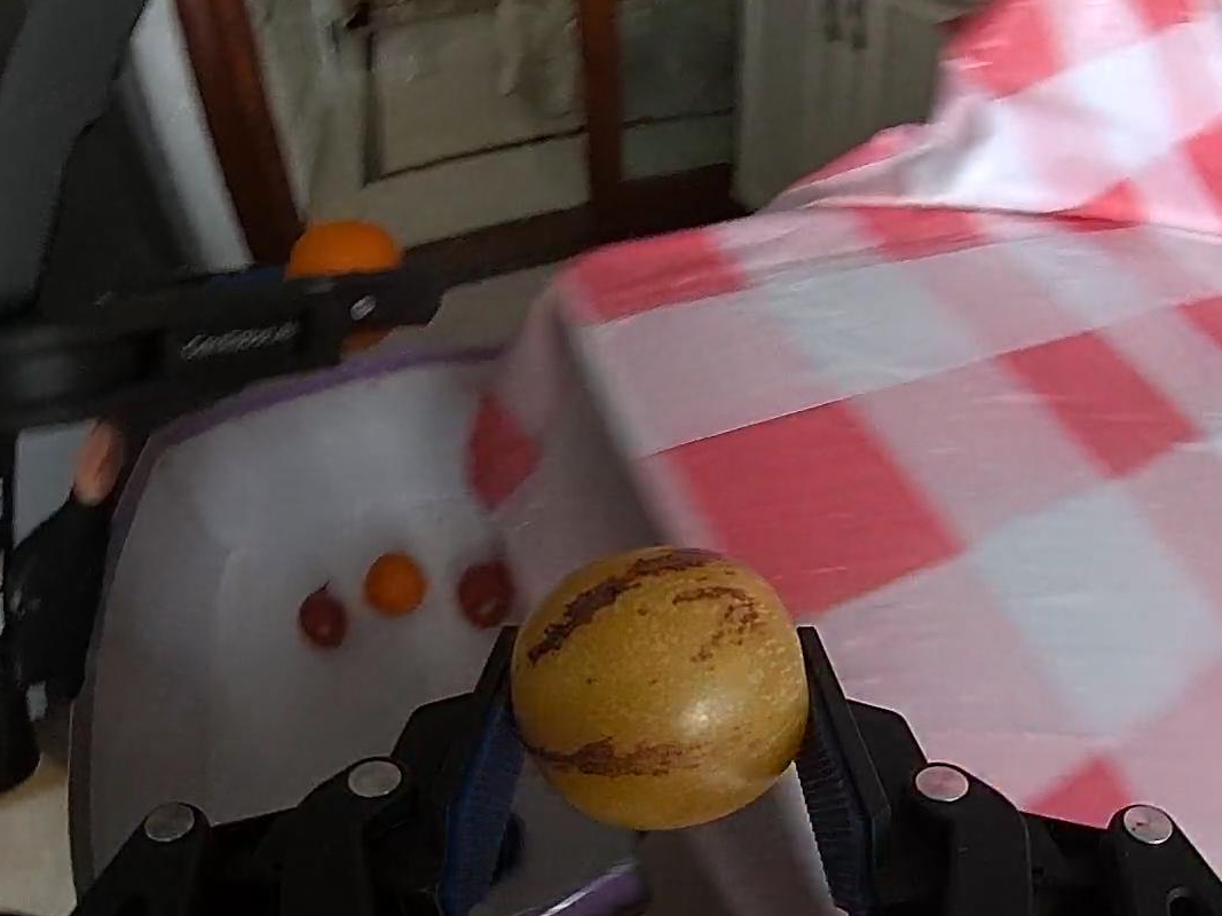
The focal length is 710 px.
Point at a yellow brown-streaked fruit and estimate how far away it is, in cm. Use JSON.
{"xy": [656, 672], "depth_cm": 8.7}
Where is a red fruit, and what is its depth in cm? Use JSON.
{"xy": [320, 615], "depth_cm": 38.6}
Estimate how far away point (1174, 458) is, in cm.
17.5
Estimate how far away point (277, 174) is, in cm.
118.5
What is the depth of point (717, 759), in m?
0.09
